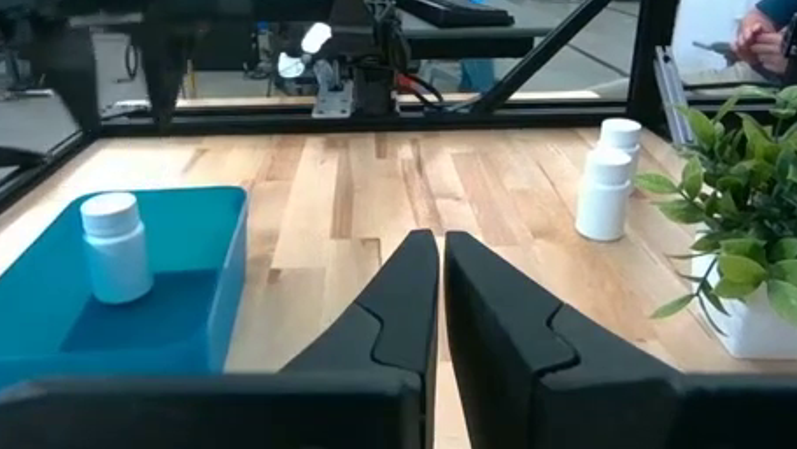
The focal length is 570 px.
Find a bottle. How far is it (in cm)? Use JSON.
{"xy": [121, 276], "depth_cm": 40.0}
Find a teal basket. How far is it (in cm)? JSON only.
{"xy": [35, 332], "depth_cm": 34.5}
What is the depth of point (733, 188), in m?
0.356
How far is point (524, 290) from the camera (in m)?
0.078
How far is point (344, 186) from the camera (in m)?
0.614
